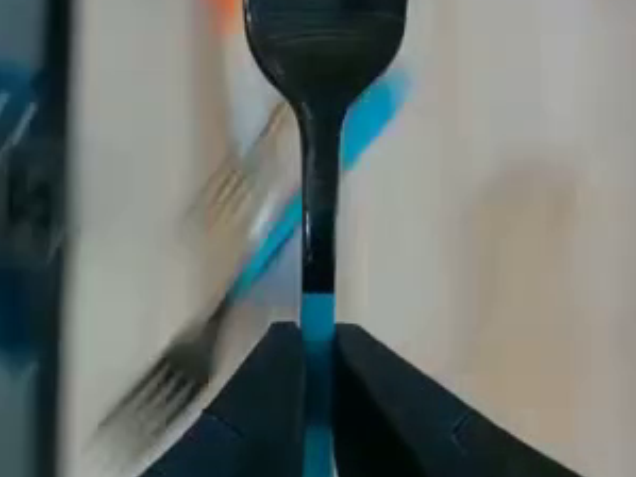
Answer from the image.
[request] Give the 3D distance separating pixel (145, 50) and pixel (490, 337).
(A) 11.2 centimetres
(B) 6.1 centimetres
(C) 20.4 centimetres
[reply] (C) 20.4 centimetres
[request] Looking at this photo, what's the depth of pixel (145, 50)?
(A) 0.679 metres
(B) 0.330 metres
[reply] (B) 0.330 metres
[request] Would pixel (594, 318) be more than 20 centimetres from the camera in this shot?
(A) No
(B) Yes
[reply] (B) Yes
